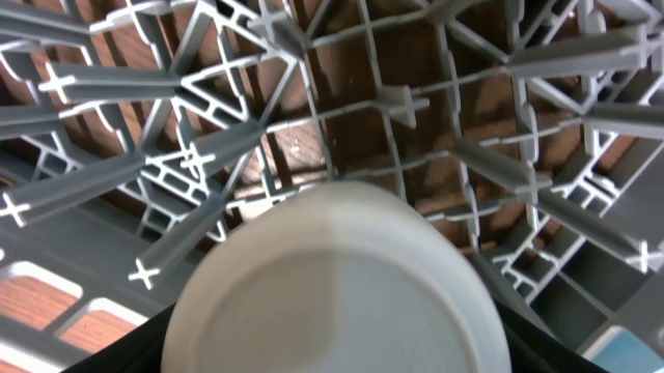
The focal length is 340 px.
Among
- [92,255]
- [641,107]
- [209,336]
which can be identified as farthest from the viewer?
[92,255]

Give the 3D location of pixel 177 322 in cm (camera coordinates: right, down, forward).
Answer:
(-3.2, 2.7, 6.8)

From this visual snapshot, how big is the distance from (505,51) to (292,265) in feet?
0.593

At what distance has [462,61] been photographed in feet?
0.615

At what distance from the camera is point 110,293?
0.565 feet

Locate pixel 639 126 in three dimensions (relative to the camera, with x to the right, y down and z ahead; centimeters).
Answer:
(13.8, -2.7, 15.1)

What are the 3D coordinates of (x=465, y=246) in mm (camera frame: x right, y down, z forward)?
(86, 39, 221)

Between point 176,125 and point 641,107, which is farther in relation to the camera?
point 176,125

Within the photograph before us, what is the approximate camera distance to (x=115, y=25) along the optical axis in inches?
6.91

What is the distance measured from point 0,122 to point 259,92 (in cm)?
12.5

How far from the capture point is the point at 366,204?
0.249 ft

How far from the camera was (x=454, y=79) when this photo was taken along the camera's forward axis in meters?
0.175

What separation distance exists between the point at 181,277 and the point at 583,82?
25.8 centimetres

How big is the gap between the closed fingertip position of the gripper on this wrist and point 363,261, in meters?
0.035

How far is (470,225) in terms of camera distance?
206mm

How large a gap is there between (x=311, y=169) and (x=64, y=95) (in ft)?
0.412

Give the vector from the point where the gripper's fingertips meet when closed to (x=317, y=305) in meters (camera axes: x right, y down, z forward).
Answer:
(-0.002, -0.012, -0.033)

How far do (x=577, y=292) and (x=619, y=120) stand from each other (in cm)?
10.1

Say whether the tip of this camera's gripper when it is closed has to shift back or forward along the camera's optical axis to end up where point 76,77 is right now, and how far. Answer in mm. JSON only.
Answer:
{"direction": "forward", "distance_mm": 18}

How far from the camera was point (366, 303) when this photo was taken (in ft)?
0.206

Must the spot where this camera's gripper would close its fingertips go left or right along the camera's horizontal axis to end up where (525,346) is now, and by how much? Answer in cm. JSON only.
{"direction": "right", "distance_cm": 3.8}

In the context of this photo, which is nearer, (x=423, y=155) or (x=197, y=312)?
(x=197, y=312)

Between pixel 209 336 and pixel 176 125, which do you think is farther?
pixel 176 125

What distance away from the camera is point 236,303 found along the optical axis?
66 mm

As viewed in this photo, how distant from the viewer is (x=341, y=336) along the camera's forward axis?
0.198 ft

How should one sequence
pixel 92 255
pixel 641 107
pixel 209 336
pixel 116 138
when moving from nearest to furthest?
pixel 209 336
pixel 641 107
pixel 92 255
pixel 116 138

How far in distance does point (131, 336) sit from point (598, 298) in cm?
22.3
